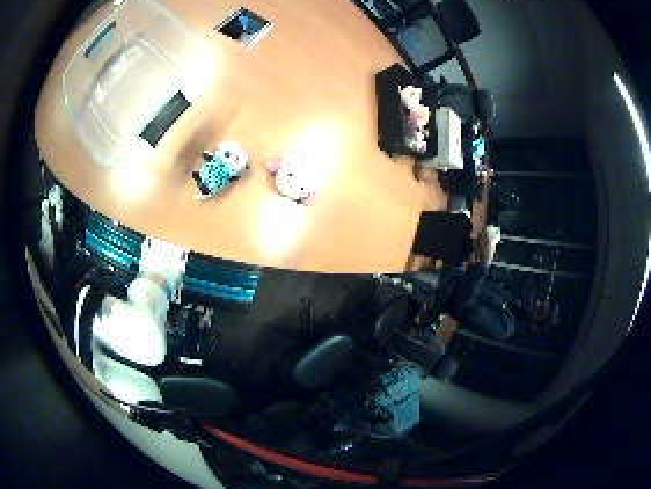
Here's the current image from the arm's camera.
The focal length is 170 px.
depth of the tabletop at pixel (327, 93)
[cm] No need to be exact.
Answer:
47cm.
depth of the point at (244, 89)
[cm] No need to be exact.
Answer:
34cm.
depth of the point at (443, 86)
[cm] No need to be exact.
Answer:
100cm.
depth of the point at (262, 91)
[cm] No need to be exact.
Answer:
36cm.
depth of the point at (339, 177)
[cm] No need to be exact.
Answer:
60cm.
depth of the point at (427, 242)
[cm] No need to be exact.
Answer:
94cm.
